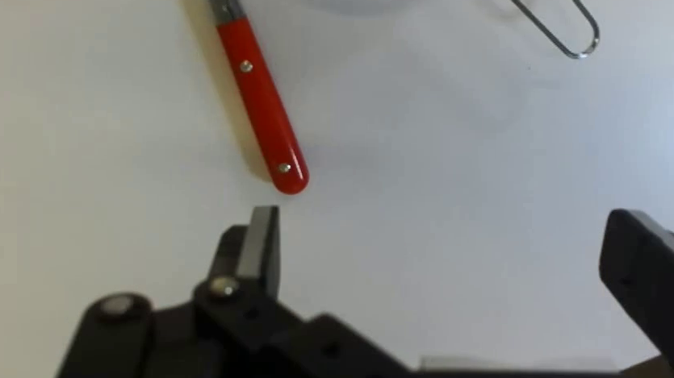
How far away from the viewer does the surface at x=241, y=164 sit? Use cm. 28.6cm.
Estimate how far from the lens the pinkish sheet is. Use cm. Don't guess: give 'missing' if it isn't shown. missing
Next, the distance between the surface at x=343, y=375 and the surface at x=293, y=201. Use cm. 20.9cm.
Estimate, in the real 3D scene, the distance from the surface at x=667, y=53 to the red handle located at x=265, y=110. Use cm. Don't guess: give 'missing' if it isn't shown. 18.4cm.
